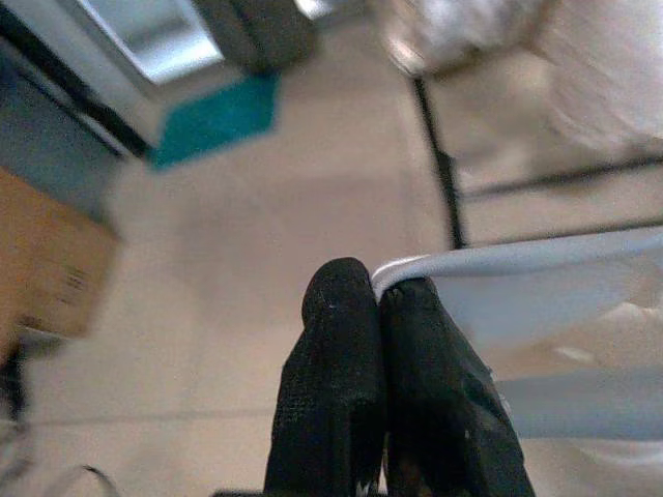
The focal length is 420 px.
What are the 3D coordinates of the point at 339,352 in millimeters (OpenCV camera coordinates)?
(1, 16, 63)

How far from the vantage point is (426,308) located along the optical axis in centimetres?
7.4

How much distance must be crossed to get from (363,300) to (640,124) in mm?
532

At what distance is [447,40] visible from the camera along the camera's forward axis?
1.359 ft

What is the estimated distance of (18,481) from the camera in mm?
954

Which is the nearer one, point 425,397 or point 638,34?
point 425,397

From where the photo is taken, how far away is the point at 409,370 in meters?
0.063

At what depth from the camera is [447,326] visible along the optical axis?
0.229ft

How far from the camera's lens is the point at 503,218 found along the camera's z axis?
2.856ft

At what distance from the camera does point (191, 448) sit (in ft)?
2.789

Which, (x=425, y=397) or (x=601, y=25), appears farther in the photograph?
(x=601, y=25)

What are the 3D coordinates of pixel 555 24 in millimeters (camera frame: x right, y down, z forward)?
(232, -236, 440)

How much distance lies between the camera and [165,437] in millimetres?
879

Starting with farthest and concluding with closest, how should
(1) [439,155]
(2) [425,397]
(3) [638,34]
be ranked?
(1) [439,155] > (3) [638,34] > (2) [425,397]

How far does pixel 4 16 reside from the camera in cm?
103.6

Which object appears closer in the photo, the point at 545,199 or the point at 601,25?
the point at 601,25

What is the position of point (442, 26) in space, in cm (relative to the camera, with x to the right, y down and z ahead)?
(10.2, -21.1, 39.9)

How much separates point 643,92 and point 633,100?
13 millimetres

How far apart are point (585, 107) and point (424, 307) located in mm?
522

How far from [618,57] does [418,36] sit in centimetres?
19.5

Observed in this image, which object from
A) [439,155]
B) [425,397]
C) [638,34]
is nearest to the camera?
[425,397]

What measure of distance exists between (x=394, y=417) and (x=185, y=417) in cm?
94.3

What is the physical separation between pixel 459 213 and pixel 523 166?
0.617ft
